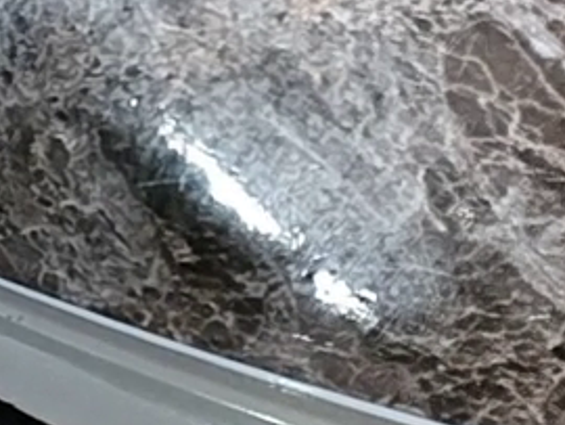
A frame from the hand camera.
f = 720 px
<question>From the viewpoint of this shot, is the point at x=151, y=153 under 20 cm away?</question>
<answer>yes</answer>
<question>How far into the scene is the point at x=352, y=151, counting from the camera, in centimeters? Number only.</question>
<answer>9.9</answer>
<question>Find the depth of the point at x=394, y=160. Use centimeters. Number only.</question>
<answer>9.7</answer>
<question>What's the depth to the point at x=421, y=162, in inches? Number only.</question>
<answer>3.7</answer>
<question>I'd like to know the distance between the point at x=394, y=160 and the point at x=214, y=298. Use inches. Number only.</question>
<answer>1.4</answer>
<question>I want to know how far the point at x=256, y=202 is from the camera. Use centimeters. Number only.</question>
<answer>10.7</answer>
